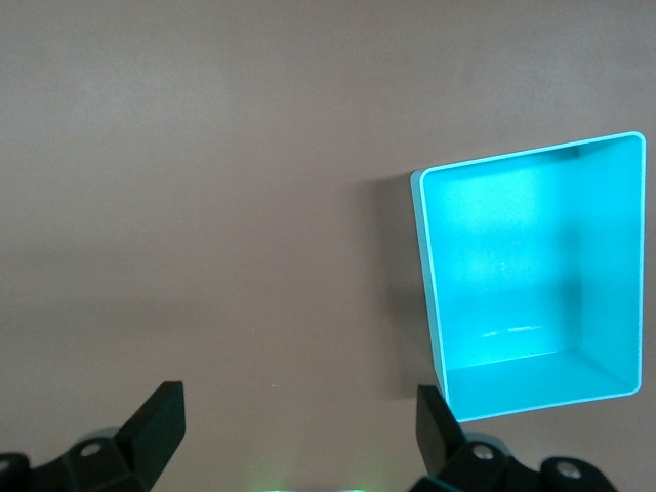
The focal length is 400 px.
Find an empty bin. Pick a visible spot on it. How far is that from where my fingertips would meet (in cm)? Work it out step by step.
Where the fingertips would meet: pixel (304, 392), depth: about 16.4 cm
Empty bin: pixel (436, 306), depth: about 47.7 cm
Ahead = object depth - fingertip depth = 47.7 - 16.4 = 31.3 cm
Right of the fingertips: about 13.8 cm
Down from the fingertips: about 1.2 cm
Distance = sqrt(ahead^2 + right^2 + down^2) = sqrt(31.3^2 + 13.8^2 + 1.2^2) = 34.2 cm
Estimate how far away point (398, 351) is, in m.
0.58
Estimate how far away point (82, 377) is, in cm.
58.8
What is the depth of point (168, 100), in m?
0.49
